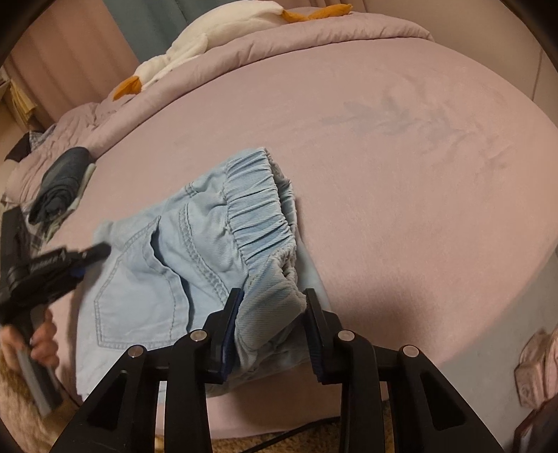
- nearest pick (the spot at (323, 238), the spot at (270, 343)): spot at (270, 343)
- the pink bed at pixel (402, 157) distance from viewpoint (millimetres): 167
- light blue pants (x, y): (193, 266)
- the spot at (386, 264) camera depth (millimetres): 126
